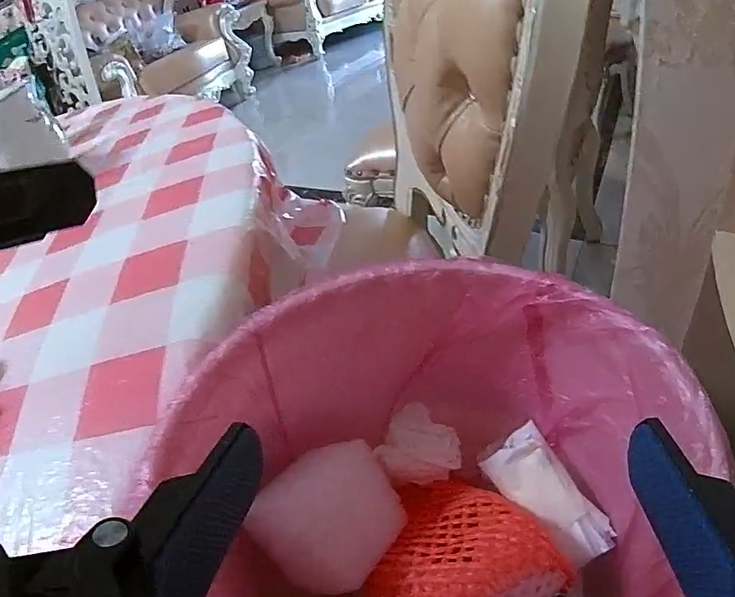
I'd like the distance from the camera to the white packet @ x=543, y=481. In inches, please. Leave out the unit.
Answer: 11
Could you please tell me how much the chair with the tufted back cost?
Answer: I'm sorry, but the photo can't show what the chair cost.
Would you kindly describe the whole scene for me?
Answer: The camera looks down into a pink-lined bin containing a few discarded items, including a red mesh object and some white, wrapped or crumpled pieces. Beside it is a table with a red-and-white checked covering, and a chair with a tufted beige back stands nearby. More ornate, light-coloured seating can be seen across a shiny floor in the background.
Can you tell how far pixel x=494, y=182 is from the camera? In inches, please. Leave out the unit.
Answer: 17
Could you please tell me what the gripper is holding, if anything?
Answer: Nothing; its jaws look empty.
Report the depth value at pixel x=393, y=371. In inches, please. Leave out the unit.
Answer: 12
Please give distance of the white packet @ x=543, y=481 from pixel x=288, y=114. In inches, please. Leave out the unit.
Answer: 118
